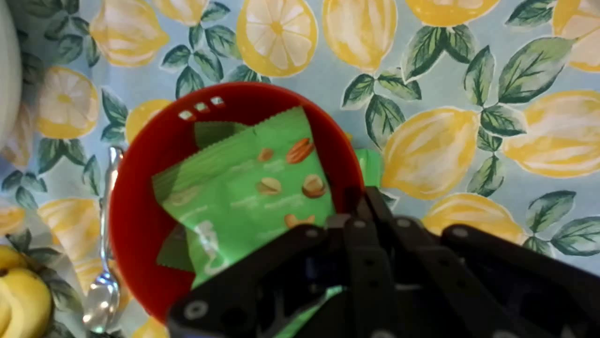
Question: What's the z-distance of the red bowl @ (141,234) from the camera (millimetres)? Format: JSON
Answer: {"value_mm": 163}

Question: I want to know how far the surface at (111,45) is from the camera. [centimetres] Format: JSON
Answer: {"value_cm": 33.8}

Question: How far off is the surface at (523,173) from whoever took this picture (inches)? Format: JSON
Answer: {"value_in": 11.1}

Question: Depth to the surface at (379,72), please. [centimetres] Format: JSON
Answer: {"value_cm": 29.3}

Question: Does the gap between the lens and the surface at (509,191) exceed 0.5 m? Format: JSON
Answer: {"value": false}

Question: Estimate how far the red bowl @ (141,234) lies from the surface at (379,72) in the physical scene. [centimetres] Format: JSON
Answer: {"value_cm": 22.4}

